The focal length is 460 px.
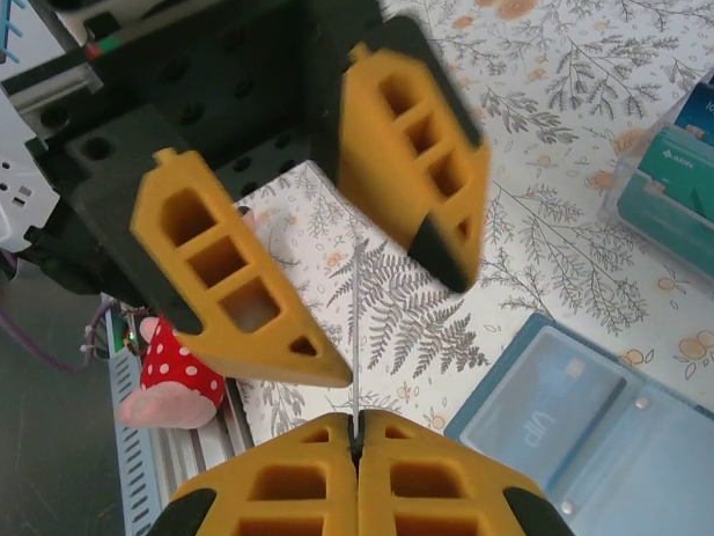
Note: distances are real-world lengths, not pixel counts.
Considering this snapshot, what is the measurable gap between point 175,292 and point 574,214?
314 mm

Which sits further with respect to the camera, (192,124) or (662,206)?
(662,206)

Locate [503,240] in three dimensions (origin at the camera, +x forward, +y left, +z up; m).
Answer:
(0.350, -0.113, 0.021)

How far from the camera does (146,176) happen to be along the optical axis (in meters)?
0.09

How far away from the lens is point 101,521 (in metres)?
0.40

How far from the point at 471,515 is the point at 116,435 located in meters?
0.47

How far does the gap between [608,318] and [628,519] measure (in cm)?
11.4

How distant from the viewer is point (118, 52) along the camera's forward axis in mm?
101

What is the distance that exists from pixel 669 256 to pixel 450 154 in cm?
24.6

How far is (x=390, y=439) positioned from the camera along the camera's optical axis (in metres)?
0.08

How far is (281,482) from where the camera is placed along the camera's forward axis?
7.2 cm

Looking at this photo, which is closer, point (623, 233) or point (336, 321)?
point (623, 233)

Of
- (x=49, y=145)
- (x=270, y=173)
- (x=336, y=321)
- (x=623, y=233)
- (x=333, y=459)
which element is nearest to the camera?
(x=333, y=459)

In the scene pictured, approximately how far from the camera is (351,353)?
0.36 meters

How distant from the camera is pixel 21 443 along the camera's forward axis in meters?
0.49

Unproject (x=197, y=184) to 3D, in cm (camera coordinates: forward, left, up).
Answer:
(9.7, 3.4, 1.8)

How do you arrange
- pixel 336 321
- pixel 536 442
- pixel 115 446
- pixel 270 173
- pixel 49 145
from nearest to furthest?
pixel 49 145, pixel 270 173, pixel 536 442, pixel 336 321, pixel 115 446

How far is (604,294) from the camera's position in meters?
0.30

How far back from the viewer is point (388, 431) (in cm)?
8.2

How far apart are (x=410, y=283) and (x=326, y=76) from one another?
26.2 cm

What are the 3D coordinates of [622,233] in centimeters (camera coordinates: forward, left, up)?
(31.2, -18.2, 2.4)

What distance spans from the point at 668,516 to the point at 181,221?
10.88 inches

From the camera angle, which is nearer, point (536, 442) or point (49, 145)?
point (49, 145)
